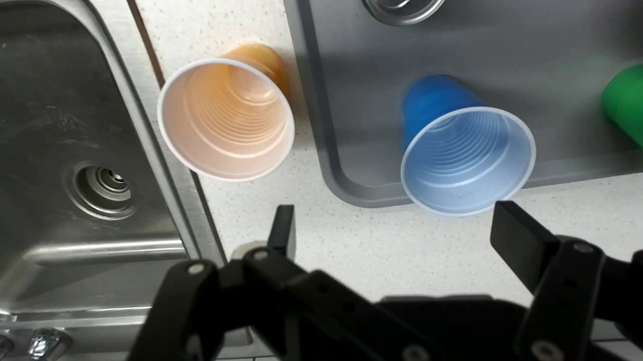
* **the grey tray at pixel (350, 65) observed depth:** 34.2 centimetres
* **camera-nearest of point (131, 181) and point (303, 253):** point (303, 253)
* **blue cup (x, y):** (467, 145)
